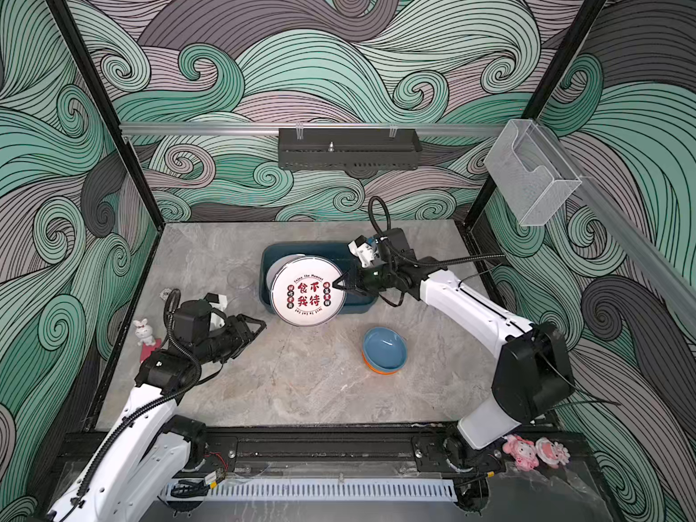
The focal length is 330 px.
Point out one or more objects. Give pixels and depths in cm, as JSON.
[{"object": "orange bowl under stack", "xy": [385, 373], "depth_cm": 84.0}, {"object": "white slotted cable duct", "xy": [394, 489], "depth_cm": 70.9}, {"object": "pink white plush toy", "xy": [553, 454], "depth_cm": 72.2}, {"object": "blue bowl on stack", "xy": [384, 348], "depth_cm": 86.0}, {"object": "white rabbit figurine", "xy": [142, 332], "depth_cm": 86.3}, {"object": "clear cup", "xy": [239, 279], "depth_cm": 106.0}]
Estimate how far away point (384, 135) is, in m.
0.982
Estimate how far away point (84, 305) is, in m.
0.858
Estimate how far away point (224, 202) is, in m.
1.257
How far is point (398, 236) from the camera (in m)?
0.679
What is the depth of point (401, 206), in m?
1.248
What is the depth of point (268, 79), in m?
0.892
